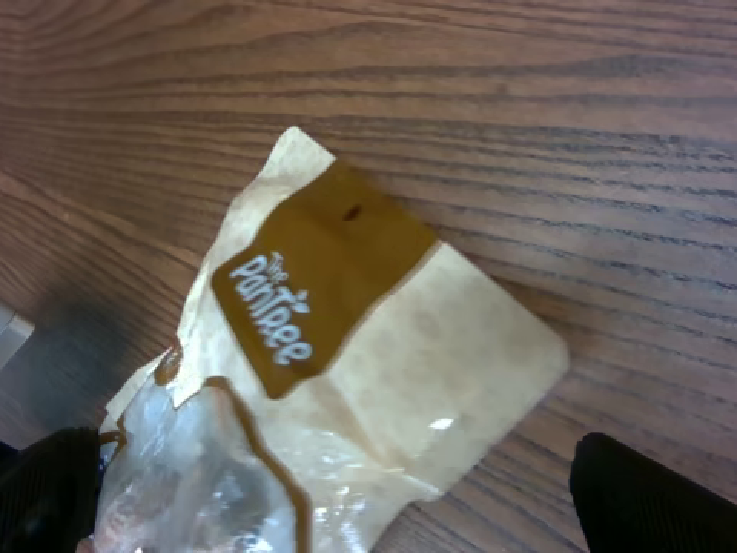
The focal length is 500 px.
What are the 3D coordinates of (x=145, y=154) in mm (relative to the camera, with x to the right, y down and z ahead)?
(-115, -63, 248)

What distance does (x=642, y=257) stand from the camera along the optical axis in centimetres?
15.8

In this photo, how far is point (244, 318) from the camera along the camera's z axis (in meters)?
0.177

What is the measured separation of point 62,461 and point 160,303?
16.3 cm

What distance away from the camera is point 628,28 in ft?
0.542

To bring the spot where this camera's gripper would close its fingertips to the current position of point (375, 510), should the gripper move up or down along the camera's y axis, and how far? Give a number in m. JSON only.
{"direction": "down", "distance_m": 0.045}

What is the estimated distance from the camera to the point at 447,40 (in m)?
0.189

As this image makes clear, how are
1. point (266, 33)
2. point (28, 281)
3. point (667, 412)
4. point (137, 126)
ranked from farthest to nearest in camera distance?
1. point (28, 281)
2. point (137, 126)
3. point (266, 33)
4. point (667, 412)

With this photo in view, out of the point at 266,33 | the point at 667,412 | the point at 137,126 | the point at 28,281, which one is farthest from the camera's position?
the point at 28,281

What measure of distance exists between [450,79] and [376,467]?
0.460 ft

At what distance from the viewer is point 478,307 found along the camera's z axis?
163 mm

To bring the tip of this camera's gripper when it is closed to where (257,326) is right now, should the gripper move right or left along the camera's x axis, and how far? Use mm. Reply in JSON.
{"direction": "left", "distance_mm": 33}

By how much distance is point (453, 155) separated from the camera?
184 millimetres

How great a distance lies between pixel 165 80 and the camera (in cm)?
24.7

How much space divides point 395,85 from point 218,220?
0.098 meters

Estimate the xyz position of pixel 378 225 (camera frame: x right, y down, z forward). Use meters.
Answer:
(0.003, -0.019, 0.181)

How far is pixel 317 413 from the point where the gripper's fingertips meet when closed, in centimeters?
7.0

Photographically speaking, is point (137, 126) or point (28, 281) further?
point (28, 281)

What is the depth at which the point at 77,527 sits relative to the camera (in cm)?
8.6

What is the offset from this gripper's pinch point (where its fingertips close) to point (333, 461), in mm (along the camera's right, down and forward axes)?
(-5, 26, 69)

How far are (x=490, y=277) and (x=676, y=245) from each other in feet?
0.182

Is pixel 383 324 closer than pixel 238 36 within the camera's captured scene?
Yes

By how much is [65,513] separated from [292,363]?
0.294 ft

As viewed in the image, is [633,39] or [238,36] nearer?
[633,39]

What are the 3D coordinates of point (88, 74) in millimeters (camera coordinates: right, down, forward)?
(-160, -115, 272)

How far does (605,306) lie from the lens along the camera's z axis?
0.161 metres

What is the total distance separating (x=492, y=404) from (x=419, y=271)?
4.8 centimetres
